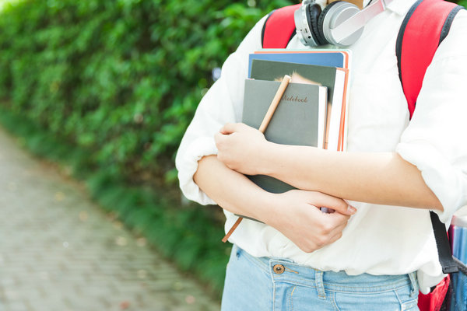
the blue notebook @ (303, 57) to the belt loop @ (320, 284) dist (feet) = 1.3
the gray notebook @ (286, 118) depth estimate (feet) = 4.3
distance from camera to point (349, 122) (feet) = 4.2
